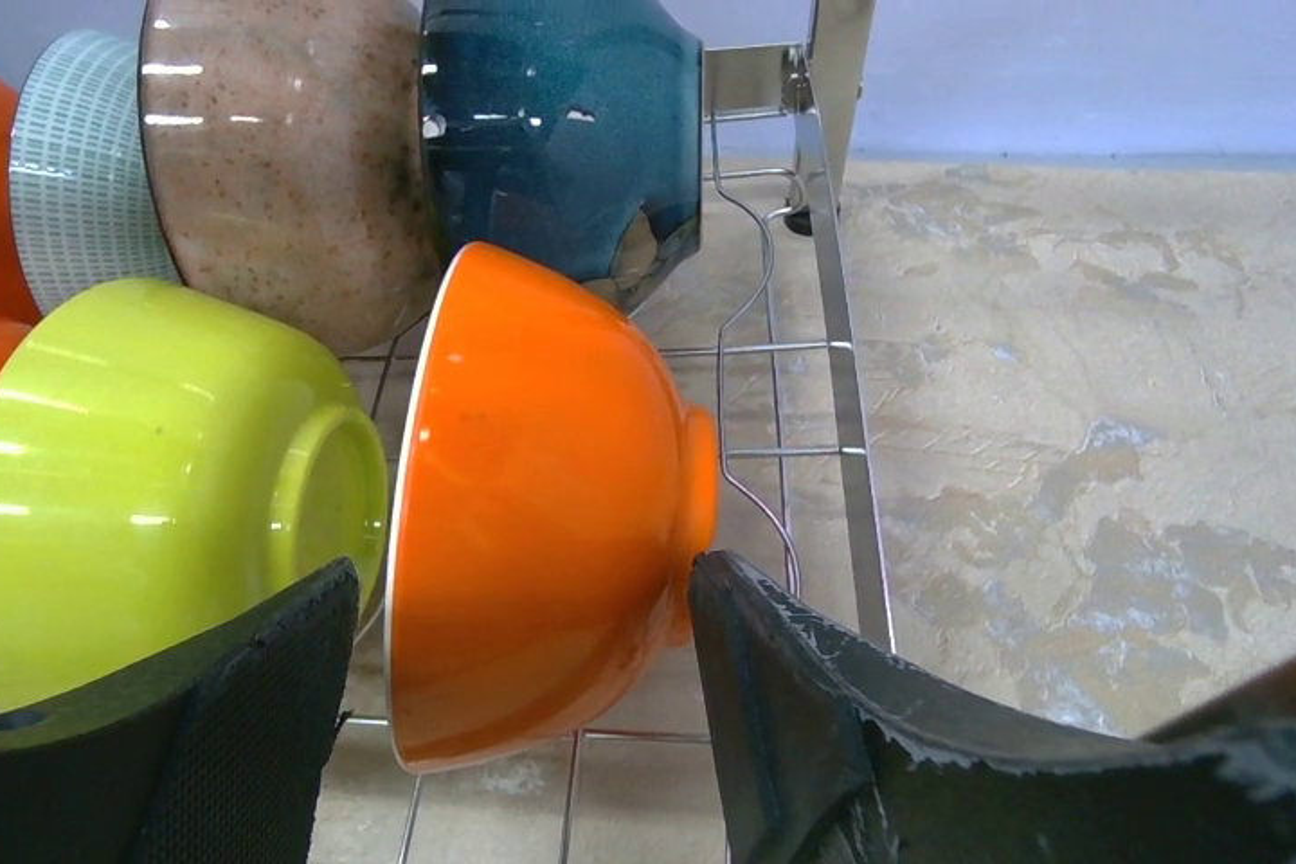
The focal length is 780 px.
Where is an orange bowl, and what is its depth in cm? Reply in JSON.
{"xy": [557, 476], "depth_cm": 13.3}
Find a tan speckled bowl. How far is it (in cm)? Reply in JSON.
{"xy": [281, 130], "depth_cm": 19.2}
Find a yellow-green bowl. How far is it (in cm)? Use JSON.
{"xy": [170, 481], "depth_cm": 14.4}
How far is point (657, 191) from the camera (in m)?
0.206
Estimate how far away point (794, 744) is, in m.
0.088
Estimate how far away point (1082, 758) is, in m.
0.042
